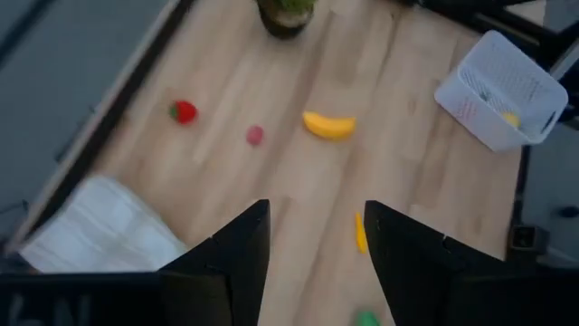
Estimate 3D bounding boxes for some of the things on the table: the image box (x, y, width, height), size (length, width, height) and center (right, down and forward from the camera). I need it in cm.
1. red strawberry: [169, 101, 28, 23]; [3.6, 3.2, 3.5]; [-17.4, -8.2, 49.0] cm
2. green plant pot: [258, 5, 55, 35]; [9.6, 3.4, 5.1]; [-1.1, -25.4, 55.1] cm

